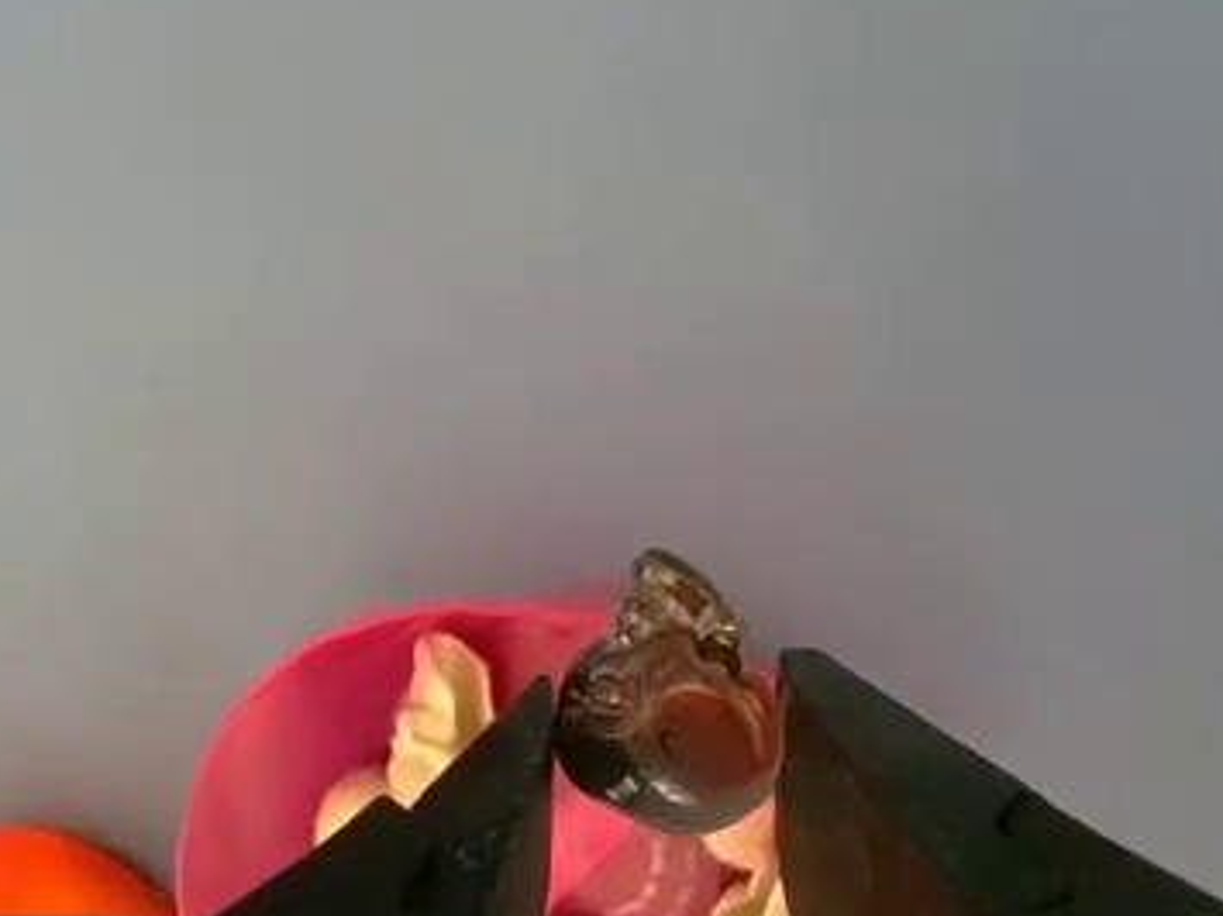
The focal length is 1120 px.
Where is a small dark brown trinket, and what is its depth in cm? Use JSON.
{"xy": [670, 700], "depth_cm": 10.3}
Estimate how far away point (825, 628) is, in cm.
18.7
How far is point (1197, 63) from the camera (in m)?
0.152
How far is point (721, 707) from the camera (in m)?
0.102
